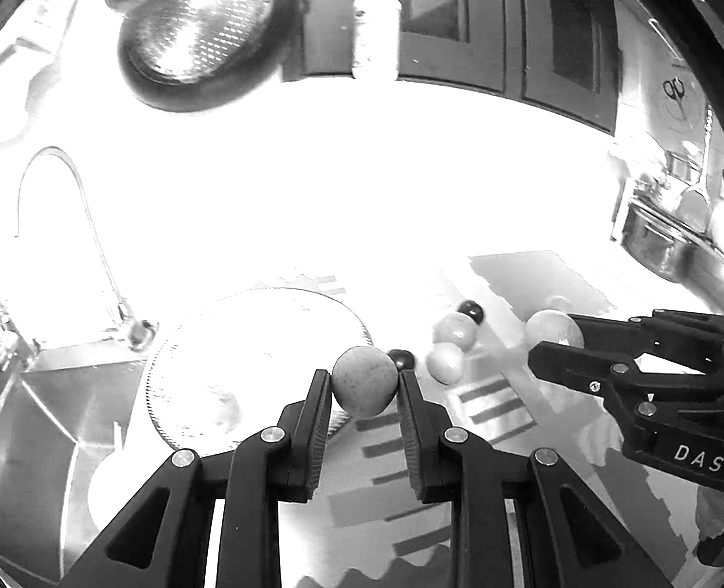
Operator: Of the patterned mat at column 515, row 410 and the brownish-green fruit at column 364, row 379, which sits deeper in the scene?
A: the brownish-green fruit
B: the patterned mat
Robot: B
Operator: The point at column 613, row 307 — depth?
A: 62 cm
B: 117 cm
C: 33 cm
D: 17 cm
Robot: C
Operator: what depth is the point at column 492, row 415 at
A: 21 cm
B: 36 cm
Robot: A
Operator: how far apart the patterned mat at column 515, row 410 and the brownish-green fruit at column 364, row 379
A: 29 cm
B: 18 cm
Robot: B
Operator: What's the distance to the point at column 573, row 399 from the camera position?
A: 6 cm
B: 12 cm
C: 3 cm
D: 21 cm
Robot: D
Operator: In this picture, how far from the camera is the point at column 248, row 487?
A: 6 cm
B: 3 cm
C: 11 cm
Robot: A
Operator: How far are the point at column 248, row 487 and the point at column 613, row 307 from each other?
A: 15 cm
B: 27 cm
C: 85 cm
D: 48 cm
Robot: D
